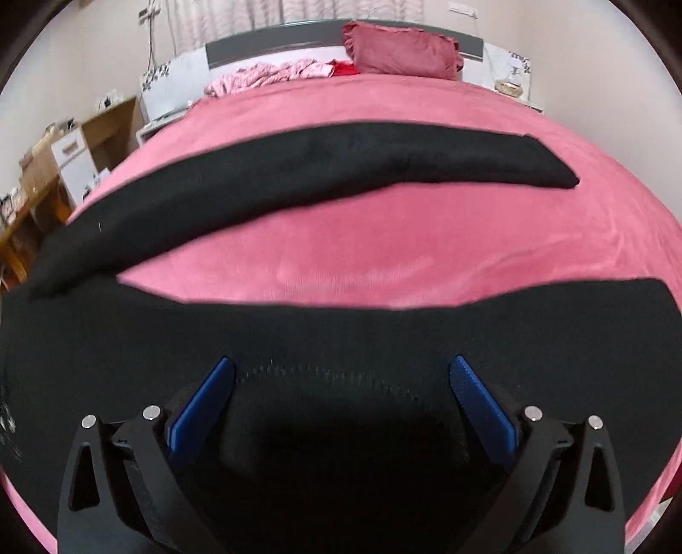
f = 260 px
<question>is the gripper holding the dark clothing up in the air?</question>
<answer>no, the clothing is lying spread out on the bed.</answer>
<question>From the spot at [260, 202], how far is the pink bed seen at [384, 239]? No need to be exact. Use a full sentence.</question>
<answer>The Euclidean distance from the spot at [260, 202] to the pink bed seen at [384, 239] measures 99 millimetres.</answer>
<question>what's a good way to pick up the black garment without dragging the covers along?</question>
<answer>pinch just the black fabric near an edge and lift it gently straight up.</answer>
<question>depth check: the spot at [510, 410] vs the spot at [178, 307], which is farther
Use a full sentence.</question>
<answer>For the spot at [510, 410] versus the spot at [178, 307], the deeper object is the spot at [178, 307].</answer>
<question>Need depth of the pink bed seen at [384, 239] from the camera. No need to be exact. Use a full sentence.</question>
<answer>Along the camera's viewing axis, the pink bed seen at [384, 239] is 165 millimetres out.</answer>
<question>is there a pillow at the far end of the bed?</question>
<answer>yes, there's one by the headboard.</answer>
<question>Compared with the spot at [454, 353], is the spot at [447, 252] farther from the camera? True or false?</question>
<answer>true</answer>
